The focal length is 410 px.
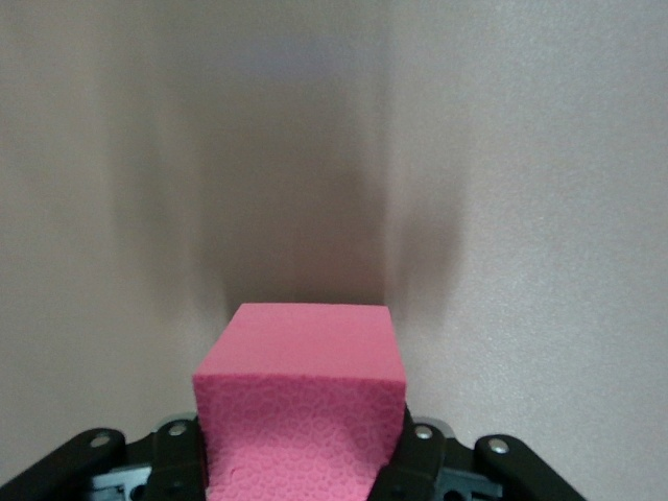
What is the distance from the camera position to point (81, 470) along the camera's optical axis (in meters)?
0.096

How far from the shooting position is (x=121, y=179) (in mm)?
175

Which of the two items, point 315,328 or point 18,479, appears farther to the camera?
point 315,328

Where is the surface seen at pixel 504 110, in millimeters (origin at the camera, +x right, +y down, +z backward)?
(59, -51, -142)

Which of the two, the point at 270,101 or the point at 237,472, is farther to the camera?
the point at 270,101

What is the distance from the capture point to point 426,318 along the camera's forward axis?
0.546 feet

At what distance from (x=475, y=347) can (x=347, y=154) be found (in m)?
0.093

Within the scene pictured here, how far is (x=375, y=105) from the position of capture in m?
0.149

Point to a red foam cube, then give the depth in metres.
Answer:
(303, 401), 0.112 metres

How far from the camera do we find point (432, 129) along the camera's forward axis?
0.484 ft

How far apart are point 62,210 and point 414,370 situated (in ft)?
0.573

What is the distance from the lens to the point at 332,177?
0.521 feet

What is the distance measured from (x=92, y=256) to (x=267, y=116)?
0.353ft

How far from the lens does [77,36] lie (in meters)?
0.162

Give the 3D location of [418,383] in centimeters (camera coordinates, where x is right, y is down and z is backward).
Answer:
(3.5, 5.6, -17.5)

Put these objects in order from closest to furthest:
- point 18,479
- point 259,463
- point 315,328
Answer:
1. point 18,479
2. point 259,463
3. point 315,328

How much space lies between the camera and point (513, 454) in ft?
0.337

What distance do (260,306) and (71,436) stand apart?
0.151m
